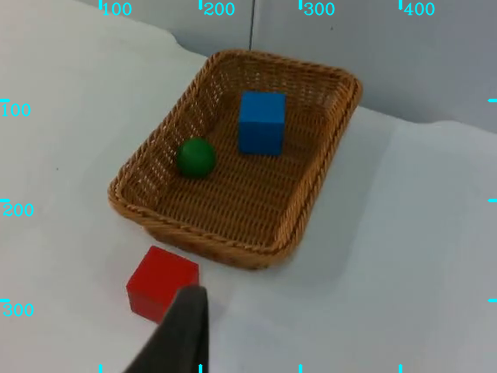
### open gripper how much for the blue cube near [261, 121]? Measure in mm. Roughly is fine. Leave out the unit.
49

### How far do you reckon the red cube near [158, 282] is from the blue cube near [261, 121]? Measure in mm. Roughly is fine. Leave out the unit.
214

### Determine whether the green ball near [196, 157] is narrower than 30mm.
nope

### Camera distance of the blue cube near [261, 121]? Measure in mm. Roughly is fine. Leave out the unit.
574

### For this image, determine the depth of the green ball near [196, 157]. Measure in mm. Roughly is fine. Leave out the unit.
569

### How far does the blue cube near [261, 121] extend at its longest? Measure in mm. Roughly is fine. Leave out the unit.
70

